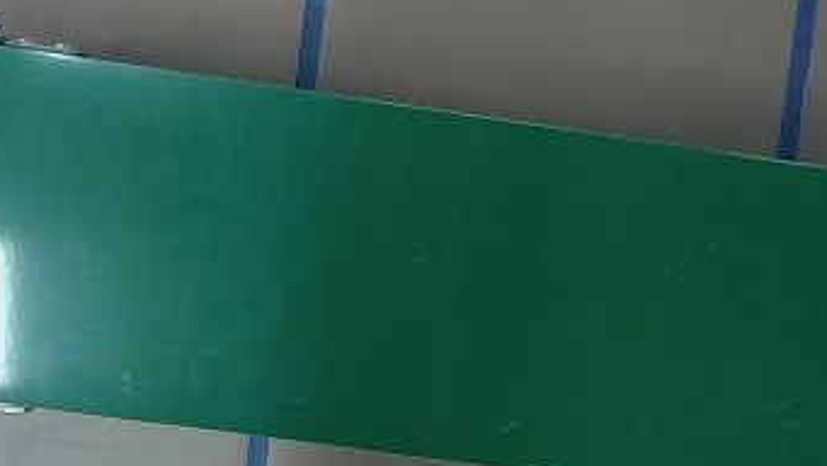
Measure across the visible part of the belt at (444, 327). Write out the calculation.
Actual size ≈ 14.5 cm
Opposite edges: (428, 456), (471, 117)
Apparent size = sqrt((471 - 428)^2 + (456 - 117)^2) = 342 px
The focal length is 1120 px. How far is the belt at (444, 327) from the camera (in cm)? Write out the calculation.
Depth = focal length * actual size / apparent size = 1120 * 14.5 / 342 = 47.5 cm
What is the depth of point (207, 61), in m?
0.55
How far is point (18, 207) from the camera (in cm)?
47.0
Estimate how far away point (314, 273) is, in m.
0.47
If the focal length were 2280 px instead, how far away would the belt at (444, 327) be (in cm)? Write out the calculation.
Depth = focal length * actual size / apparent size = 2280 * 14.5 / 342 = 96.7 cm
